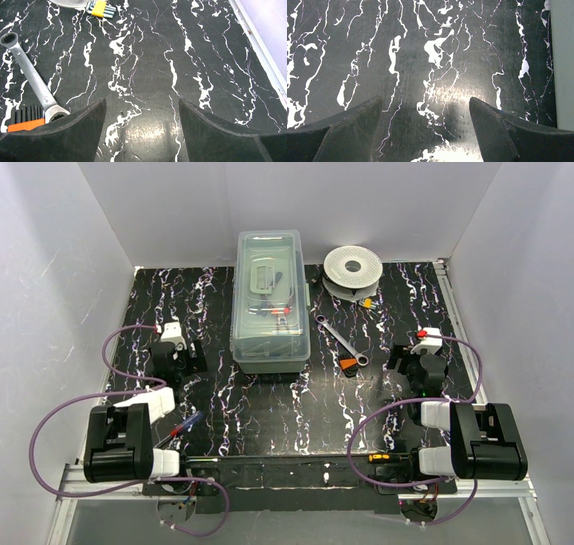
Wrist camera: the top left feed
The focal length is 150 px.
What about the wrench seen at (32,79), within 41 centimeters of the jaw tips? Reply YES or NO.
YES.
